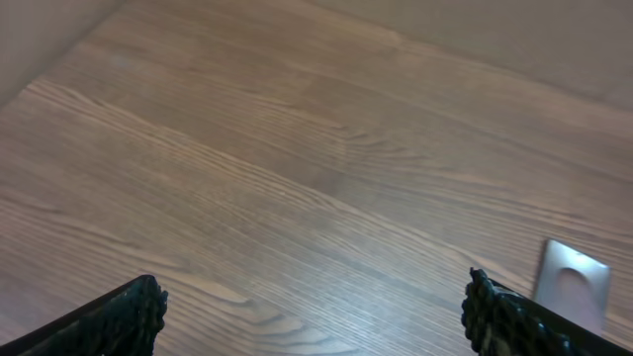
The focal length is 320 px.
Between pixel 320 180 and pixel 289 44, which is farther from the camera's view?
pixel 289 44

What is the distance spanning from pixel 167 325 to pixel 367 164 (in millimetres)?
324

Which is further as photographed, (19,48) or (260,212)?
(19,48)

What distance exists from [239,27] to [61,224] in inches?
16.84

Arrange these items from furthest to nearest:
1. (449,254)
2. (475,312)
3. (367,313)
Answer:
(449,254) > (367,313) > (475,312)

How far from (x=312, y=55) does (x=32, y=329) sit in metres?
0.534

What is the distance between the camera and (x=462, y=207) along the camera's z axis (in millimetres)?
450

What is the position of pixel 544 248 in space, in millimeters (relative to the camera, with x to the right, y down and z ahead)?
(304, 94, 426)

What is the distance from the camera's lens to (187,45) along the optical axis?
0.560m

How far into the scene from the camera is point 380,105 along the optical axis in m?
0.526

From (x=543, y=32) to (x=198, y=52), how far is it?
0.599m

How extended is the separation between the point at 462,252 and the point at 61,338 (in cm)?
43.5

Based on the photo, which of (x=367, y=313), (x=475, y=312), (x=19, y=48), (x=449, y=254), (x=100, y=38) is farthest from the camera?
(x=100, y=38)

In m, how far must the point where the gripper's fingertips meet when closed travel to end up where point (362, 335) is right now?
0.309

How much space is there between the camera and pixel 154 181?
434mm

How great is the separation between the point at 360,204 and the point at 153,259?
270 mm

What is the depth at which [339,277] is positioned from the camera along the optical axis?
392mm

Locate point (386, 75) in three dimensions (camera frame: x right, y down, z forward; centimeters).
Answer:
(12.0, -17.9, 55.9)

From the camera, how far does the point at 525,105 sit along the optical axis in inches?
21.70

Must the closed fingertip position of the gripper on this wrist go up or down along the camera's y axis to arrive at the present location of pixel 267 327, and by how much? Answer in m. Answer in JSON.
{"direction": "down", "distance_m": 0.134}

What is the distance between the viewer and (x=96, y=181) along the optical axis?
16.86 inches

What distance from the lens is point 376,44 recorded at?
0.596m

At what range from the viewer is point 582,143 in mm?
519

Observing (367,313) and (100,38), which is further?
(100,38)

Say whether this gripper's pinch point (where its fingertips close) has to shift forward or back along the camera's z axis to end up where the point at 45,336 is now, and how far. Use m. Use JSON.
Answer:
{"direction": "back", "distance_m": 0.035}

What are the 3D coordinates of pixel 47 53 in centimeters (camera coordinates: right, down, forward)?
(-43.7, -20.3, 51.6)

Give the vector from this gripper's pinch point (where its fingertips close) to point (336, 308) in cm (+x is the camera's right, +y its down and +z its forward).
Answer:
(2.4, 11.8, 28.0)
